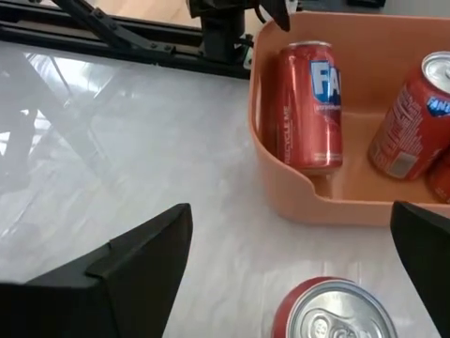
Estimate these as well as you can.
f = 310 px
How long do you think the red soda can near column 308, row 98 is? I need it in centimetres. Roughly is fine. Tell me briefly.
It's about 12 centimeters long.
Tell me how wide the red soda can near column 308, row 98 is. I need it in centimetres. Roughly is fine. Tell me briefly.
Best guess: 6 centimeters.
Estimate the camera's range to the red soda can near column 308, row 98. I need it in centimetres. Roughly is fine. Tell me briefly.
Approximately 28 centimeters.
